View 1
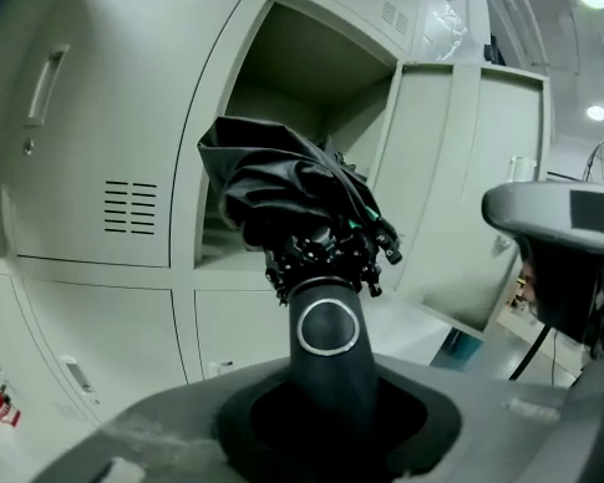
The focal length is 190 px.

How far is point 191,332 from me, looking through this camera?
Approx. 24.8 centimetres
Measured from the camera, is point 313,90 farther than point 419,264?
Yep
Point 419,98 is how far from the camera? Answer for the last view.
Approx. 23.8 centimetres
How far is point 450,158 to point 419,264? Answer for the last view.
Approx. 16.2 centimetres
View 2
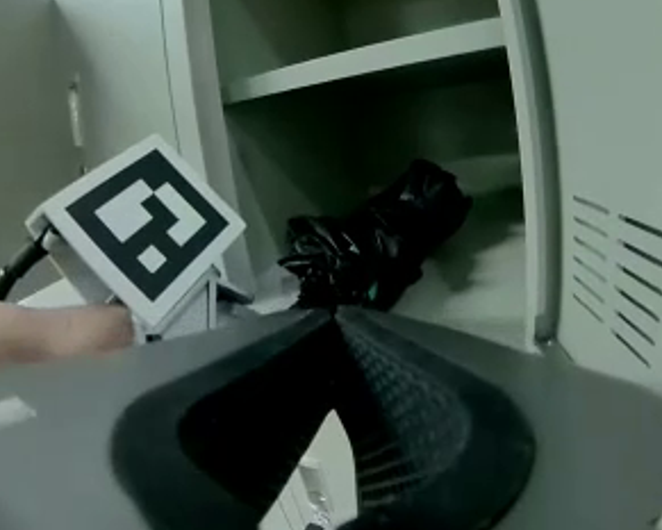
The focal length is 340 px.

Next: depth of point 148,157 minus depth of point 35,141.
Approx. -21.2 centimetres
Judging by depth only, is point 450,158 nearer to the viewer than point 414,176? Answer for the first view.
Yep
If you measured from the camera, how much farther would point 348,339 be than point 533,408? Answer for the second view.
Approx. 4.2 centimetres
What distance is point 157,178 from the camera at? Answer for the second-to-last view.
Approx. 18.2 centimetres
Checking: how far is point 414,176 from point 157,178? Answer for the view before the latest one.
Approx. 34.4 centimetres
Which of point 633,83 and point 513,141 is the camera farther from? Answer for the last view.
Point 513,141
